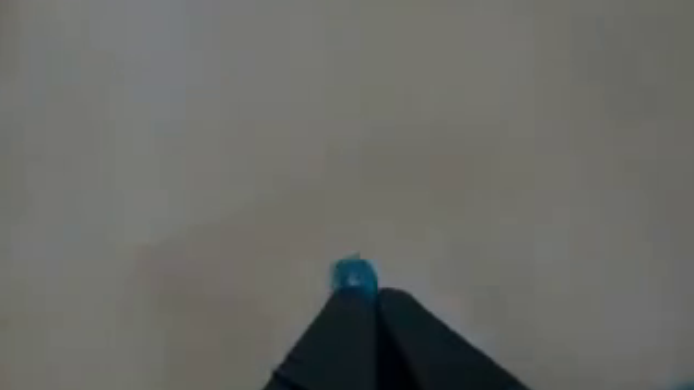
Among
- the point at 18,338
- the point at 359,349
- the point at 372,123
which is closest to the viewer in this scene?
the point at 359,349

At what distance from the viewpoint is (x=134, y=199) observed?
21.4 cm

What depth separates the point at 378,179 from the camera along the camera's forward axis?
0.185m

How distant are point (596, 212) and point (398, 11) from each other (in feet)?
0.257

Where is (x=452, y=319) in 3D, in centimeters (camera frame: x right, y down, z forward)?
(2.4, 2.9, 16.7)

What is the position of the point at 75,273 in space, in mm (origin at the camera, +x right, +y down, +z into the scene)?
(-84, 24, 213)

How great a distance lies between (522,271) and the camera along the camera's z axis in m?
0.164

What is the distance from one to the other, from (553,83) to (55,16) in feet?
0.595

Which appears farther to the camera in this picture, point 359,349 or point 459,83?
point 459,83

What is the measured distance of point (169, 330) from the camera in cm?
19.5

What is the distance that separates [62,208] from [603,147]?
163 millimetres

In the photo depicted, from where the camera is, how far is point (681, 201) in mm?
157

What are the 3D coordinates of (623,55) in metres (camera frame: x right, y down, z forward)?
(0.065, -0.033, 0.172)

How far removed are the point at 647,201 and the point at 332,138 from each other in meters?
0.080

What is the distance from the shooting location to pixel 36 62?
0.252 m

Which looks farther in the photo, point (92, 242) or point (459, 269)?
point (92, 242)

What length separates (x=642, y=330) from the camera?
0.151 m

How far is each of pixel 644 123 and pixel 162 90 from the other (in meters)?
0.140

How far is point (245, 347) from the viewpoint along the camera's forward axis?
0.184 m

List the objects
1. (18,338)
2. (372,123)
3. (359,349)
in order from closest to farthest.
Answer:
1. (359,349)
2. (372,123)
3. (18,338)

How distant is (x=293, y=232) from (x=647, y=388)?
91 millimetres

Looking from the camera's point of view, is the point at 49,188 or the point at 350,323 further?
the point at 49,188

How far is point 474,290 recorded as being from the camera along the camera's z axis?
16.7 cm
